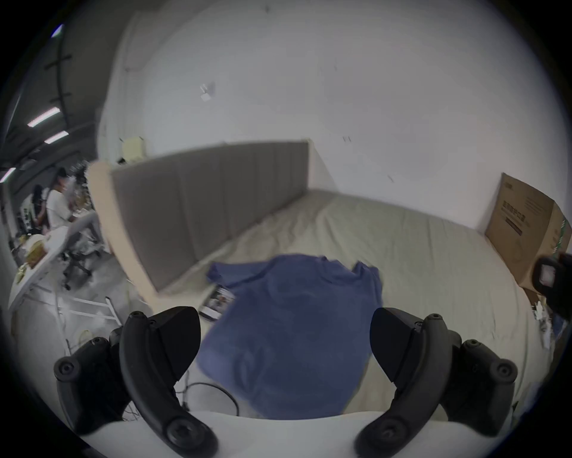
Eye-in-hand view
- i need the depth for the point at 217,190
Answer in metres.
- About 0.501m.
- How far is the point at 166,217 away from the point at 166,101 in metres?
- About 2.578m.
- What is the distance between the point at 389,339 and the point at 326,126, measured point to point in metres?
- About 1.241m.
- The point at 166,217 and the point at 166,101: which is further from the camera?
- The point at 166,101.
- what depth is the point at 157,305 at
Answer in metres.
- About 0.342m.
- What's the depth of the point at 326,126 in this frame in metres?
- About 1.010m.
